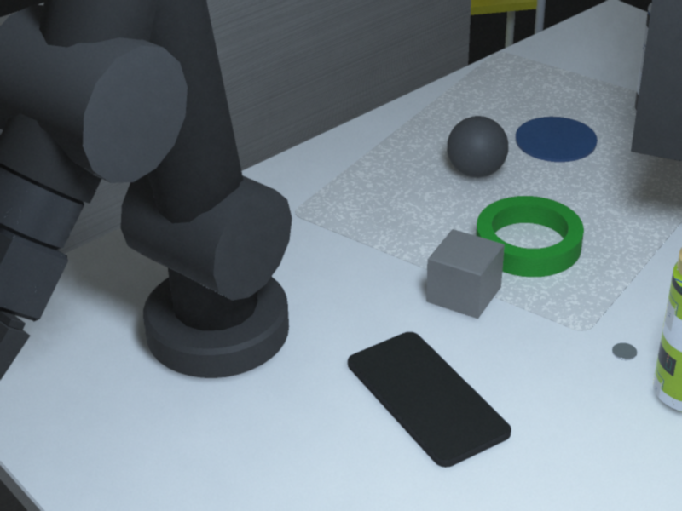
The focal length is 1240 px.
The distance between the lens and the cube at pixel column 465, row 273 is 1.1 meters.
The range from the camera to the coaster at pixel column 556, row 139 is 1.4 meters.
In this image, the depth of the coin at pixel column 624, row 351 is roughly 1.1 meters.
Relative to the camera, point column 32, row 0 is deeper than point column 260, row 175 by 2.5 meters.
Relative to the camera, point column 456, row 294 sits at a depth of 1.2 meters.
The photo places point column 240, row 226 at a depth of 1.0 meters.
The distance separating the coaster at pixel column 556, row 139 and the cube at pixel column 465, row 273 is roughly 0.3 meters.
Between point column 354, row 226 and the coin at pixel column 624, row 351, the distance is 0.3 meters.
